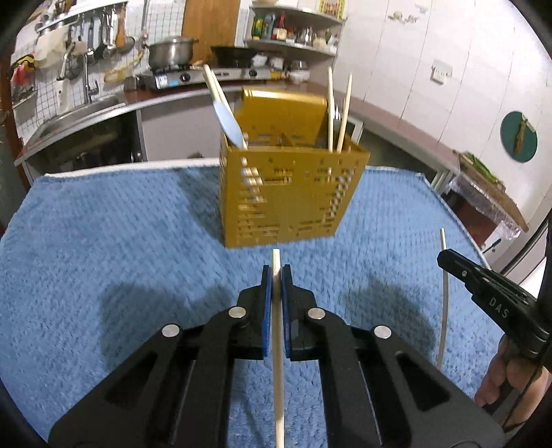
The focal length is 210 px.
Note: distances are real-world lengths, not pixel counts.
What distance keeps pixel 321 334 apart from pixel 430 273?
31.1 centimetres

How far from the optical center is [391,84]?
114.3cm

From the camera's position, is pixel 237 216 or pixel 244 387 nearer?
pixel 244 387

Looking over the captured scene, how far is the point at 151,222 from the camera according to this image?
0.249m

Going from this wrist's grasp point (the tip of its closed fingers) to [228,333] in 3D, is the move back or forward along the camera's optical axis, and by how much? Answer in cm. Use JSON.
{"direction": "back", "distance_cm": 6.8}

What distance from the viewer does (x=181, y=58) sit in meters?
0.758

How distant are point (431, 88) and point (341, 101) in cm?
70.7

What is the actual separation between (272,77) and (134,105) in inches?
37.98

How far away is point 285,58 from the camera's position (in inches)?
57.06

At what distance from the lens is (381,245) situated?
0.966 feet

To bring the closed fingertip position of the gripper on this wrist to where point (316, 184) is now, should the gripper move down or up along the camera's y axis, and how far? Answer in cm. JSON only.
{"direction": "up", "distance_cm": 7.1}

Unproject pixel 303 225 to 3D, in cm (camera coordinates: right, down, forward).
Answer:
(3.3, 0.7, 25.6)

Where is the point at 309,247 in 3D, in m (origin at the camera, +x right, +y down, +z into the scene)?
(0.043, 0.035, 0.270)

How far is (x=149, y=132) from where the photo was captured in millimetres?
792

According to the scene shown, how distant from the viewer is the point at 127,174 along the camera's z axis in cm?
31.0

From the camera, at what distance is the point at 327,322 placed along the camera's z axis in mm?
69

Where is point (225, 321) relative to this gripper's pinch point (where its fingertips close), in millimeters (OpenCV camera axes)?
(-18, 2, -61)

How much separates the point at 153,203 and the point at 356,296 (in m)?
0.300

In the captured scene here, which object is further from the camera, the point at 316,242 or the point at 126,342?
the point at 316,242

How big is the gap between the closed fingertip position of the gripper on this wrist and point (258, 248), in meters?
0.125

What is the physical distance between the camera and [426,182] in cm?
49.0

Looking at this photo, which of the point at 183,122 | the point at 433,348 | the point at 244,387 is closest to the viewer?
the point at 244,387

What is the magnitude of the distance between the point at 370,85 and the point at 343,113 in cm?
148.9

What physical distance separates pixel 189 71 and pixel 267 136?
0.887m

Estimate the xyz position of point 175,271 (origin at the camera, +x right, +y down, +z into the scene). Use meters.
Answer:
(-0.110, 0.056, 0.211)

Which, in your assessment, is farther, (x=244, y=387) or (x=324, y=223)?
(x=324, y=223)

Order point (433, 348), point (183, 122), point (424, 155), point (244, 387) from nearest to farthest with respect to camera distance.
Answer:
point (244, 387)
point (433, 348)
point (424, 155)
point (183, 122)
